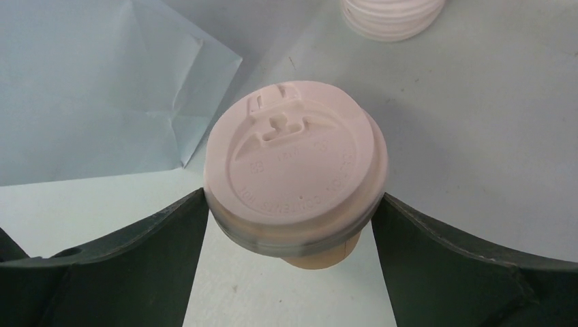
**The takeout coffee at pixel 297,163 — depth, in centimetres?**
12.1 centimetres.

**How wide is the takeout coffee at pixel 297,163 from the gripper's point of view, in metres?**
0.078 metres.

